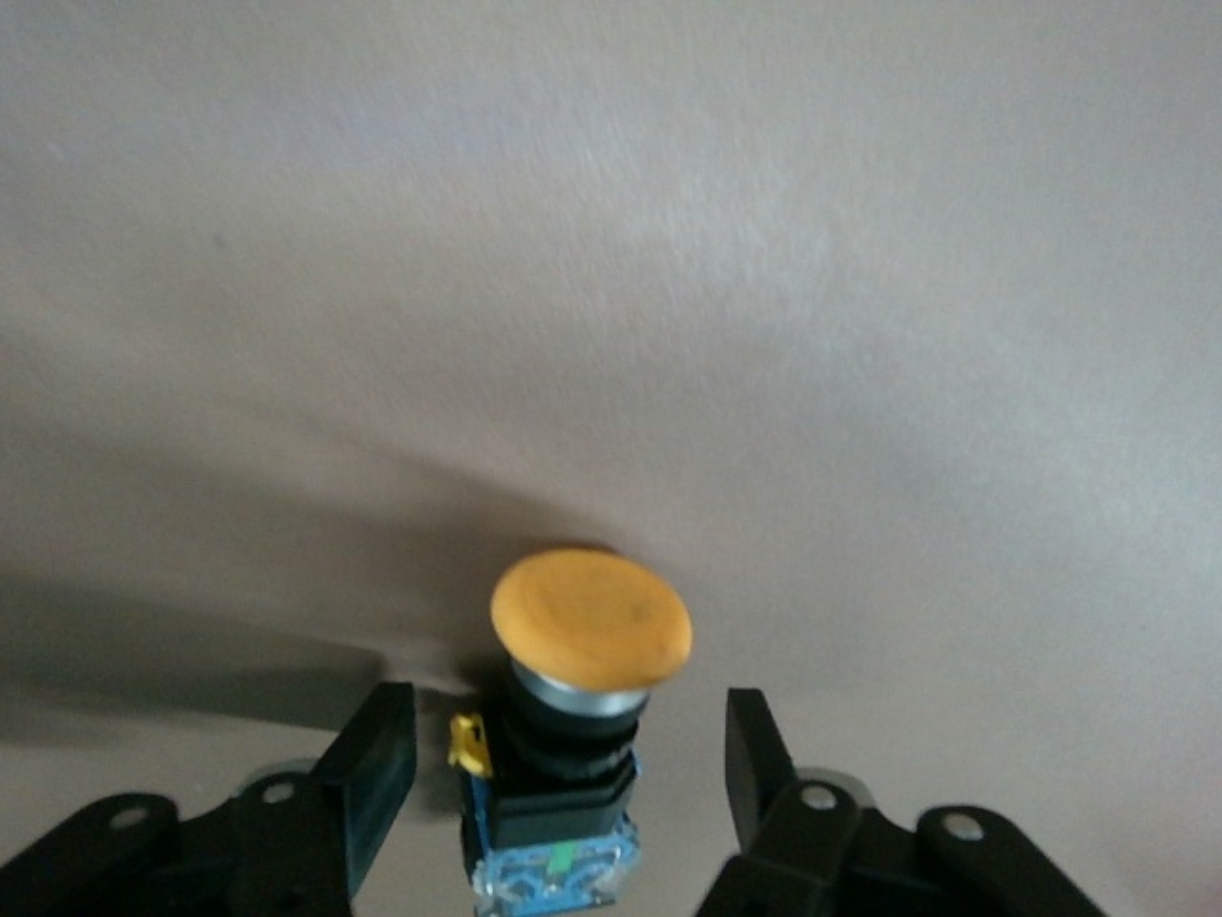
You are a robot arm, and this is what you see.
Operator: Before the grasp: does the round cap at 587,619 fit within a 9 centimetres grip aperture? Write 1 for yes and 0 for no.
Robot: 1
